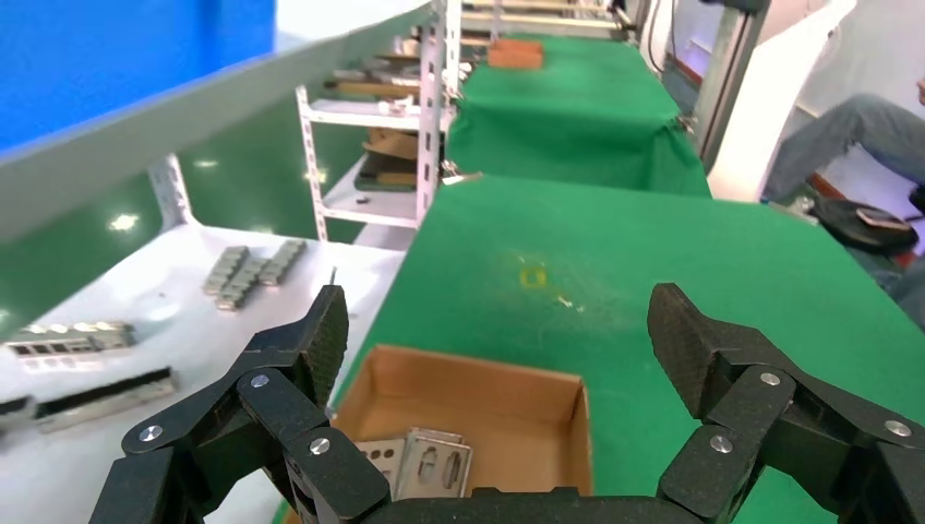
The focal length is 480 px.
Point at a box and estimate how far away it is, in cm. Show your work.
Location: (512, 54)
Endpoints: (489, 53), (542, 55)
Size in pixels = √((542 − 489)² + (55 − 53)²) = 53 px
Physical size ≈ 17.8 cm
Distance from the camera = focal length × physical size ÷ size in pixels = 480 × 17.8 ÷ 53 = 161.2 cm
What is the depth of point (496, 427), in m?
0.407
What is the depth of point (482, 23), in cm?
232.9
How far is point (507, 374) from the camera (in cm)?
40.1
